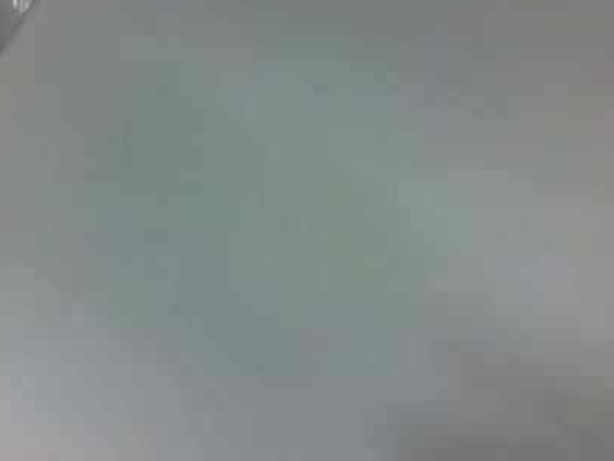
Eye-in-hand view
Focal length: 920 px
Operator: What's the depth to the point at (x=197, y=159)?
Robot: It's about 21.0 cm away.
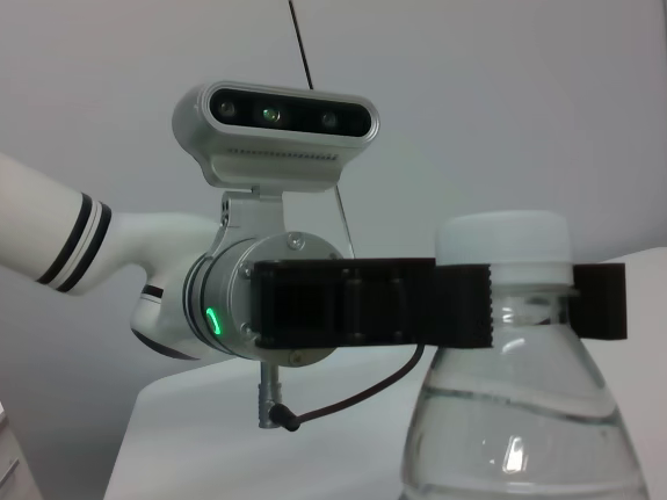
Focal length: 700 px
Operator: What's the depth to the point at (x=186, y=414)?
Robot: It's about 65.2 cm away.
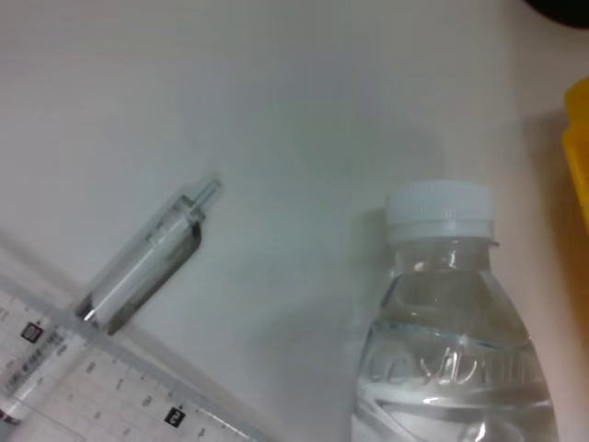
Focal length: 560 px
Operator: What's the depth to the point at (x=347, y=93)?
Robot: It's about 20.6 cm away.
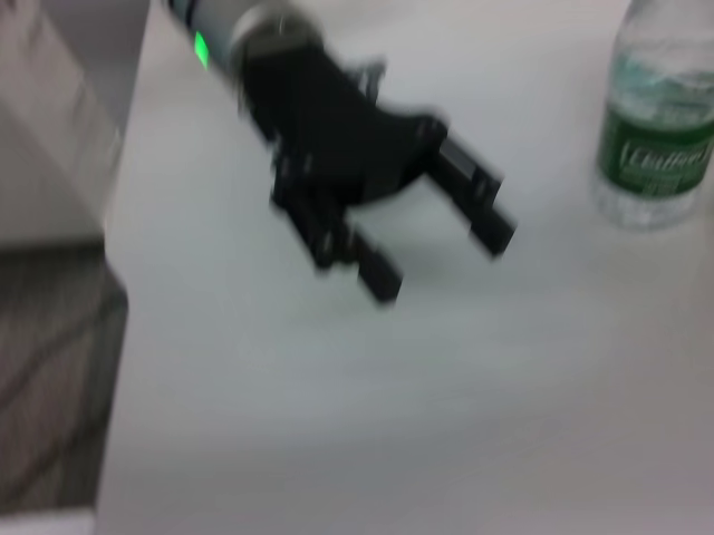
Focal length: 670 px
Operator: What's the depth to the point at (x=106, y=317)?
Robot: It's about 133.0 cm away.
